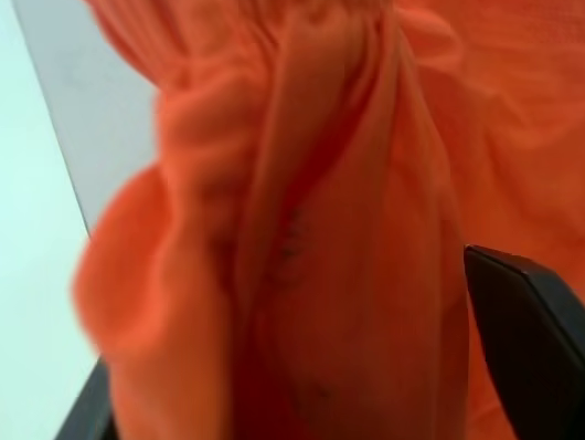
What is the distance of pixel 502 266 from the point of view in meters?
0.08

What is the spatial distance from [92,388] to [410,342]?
5.5 centimetres

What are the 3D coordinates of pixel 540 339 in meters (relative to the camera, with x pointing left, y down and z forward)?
(-0.040, 0.020, 0.068)

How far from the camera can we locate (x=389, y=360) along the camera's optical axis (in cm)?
7.7

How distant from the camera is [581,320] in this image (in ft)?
0.21

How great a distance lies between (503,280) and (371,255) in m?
0.03

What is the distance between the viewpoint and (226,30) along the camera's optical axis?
7.2 centimetres

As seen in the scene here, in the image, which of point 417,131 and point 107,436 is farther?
point 417,131

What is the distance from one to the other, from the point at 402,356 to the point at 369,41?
58mm

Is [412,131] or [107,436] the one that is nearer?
[107,436]

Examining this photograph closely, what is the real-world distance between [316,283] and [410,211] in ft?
0.08

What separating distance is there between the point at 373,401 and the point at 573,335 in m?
0.03

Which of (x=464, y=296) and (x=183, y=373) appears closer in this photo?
(x=183, y=373)

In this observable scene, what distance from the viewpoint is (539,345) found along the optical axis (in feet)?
0.23

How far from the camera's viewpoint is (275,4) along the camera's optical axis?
0.237 ft

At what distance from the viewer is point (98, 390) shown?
68mm

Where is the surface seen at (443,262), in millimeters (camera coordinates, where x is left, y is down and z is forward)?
(-31, 9, 89)

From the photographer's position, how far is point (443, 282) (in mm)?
87

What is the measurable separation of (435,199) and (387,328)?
0.093 ft

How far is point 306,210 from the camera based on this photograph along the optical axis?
0.246 ft

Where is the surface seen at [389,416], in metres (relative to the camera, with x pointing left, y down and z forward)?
(-0.018, 0.036, 0.077)
